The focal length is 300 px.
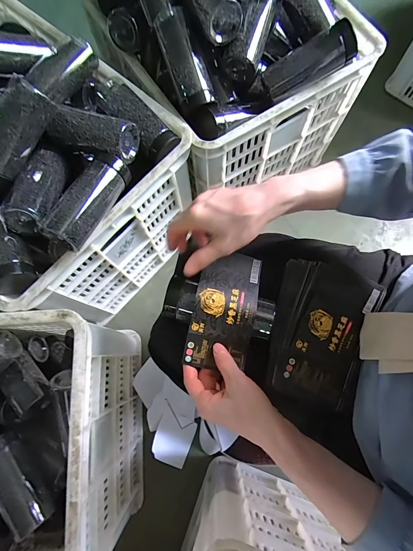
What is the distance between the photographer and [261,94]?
595 millimetres

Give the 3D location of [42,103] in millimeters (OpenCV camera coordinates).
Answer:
(-235, -247, 433)

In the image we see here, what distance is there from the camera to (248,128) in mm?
538

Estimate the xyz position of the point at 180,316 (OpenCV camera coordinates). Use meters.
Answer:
(-0.037, 0.059, 0.430)

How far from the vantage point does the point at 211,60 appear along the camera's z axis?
0.559 meters

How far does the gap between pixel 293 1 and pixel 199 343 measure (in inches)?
24.14

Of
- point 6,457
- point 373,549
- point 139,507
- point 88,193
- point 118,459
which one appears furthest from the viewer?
point 139,507

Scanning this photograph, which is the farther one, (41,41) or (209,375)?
(41,41)

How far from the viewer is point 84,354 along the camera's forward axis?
1.434 ft

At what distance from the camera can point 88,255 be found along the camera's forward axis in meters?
0.517

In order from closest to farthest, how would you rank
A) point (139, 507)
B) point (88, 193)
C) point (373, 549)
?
point (373, 549)
point (88, 193)
point (139, 507)

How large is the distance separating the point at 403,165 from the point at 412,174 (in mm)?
17

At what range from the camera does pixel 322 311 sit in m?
0.420

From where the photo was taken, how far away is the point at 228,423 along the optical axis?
0.352 m

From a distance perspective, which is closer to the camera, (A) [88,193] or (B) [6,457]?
(A) [88,193]

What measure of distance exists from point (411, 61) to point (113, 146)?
2.959 feet

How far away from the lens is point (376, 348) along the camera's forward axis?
37.5cm

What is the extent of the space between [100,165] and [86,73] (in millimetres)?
206

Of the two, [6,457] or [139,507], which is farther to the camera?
[139,507]

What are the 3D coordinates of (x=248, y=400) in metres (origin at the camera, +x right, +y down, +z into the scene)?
(0.049, 0.145, 0.350)

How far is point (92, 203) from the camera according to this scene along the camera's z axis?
0.443 m

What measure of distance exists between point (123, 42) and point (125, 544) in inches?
40.90

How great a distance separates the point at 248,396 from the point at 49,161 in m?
0.464
